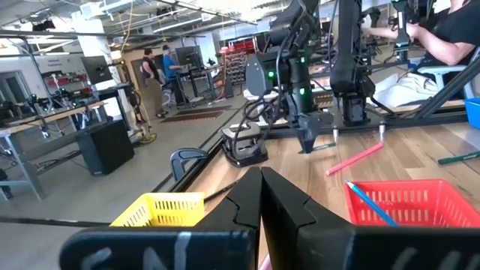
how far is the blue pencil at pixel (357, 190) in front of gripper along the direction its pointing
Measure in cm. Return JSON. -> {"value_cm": 16.3}
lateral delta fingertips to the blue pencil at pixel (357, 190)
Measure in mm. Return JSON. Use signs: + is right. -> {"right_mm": 133}
